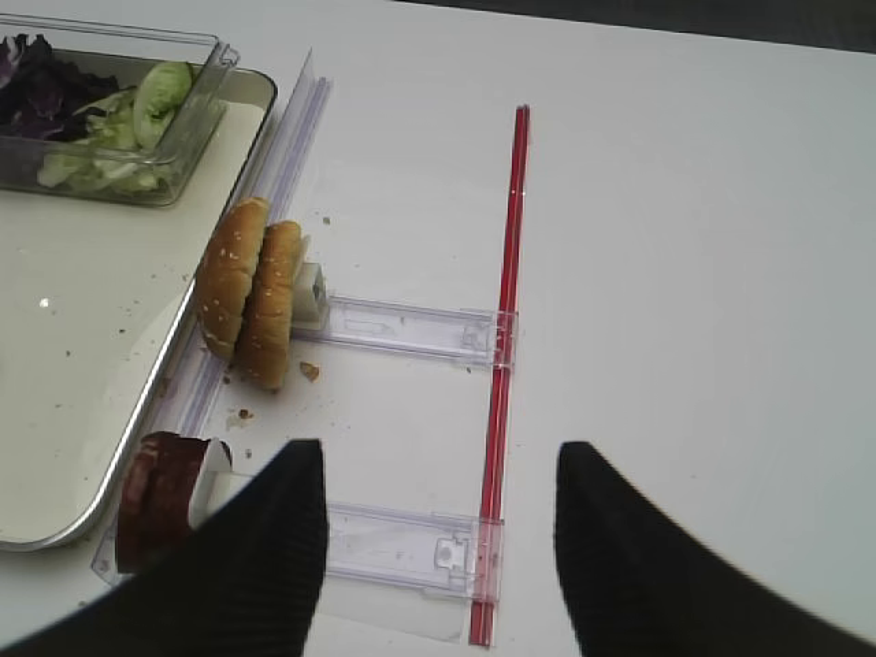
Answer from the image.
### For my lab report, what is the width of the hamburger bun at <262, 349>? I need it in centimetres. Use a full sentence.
The hamburger bun at <262, 349> has a width of 2.1 cm.

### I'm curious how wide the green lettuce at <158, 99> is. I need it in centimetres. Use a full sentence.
Measured across, the green lettuce at <158, 99> comes to 3.0 cm.

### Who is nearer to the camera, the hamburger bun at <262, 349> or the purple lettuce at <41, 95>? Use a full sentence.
Comparing the hamburger bun at <262, 349> with the purple lettuce at <41, 95>, the nearer to the camera is the hamburger bun.

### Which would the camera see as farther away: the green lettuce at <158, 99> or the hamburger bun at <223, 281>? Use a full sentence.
Between the hamburger bun at <223, 281> and the green lettuce at <158, 99>, the one that lies farther from the camera is the green lettuce.

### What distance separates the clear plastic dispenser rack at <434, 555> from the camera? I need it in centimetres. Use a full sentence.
Along the camera's viewing axis, the clear plastic dispenser rack at <434, 555> is 32.6 cm out.

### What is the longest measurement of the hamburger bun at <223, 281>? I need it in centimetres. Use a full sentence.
End to end, the hamburger bun at <223, 281> spans about 7.3 cm.

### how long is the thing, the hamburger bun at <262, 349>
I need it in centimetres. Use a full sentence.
Taking its longest dimension, the hamburger bun at <262, 349> measures about 8.6 cm.

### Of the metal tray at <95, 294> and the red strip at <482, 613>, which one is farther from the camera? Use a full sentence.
Between the red strip at <482, 613> and the metal tray at <95, 294>, the more distant from the lens is the metal tray.

